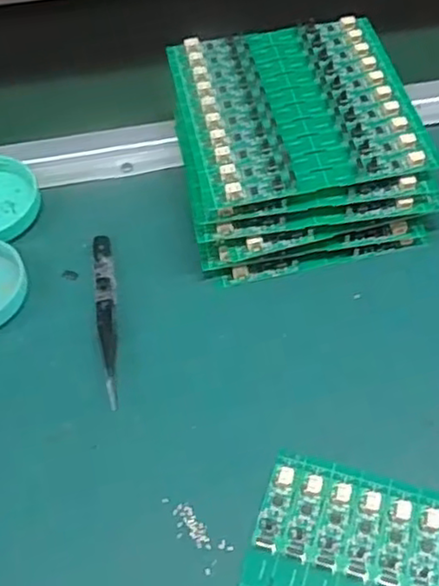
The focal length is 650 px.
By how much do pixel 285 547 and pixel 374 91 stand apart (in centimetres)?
26.6

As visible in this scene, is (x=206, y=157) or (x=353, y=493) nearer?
(x=353, y=493)

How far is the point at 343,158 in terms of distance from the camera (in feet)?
1.213

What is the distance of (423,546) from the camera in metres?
0.291

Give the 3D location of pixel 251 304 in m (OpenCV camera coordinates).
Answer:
(0.019, 0.007, 0.379)

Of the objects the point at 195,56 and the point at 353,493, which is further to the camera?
the point at 195,56

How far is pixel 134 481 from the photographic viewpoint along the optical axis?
12.64 inches

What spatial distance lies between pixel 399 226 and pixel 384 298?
4.7 centimetres

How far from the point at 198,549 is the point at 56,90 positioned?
633 millimetres

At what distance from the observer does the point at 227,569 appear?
0.958ft

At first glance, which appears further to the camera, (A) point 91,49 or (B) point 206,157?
(A) point 91,49

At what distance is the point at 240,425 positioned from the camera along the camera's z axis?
337 mm

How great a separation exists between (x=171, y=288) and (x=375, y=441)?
0.475ft

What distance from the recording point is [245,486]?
0.316m

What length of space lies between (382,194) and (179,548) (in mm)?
217

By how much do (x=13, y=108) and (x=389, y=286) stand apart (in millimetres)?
579

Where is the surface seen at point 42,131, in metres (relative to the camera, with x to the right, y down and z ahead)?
(-0.217, -0.198, 0.817)

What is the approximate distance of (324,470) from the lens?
12.44 inches

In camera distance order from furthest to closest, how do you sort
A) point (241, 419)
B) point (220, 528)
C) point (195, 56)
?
point (195, 56), point (241, 419), point (220, 528)

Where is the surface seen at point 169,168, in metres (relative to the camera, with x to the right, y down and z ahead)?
(-0.033, -0.084, 0.445)

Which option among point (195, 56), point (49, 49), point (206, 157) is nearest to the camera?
point (206, 157)

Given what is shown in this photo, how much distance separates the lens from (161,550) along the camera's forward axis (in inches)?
11.77

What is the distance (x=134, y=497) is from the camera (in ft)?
1.037
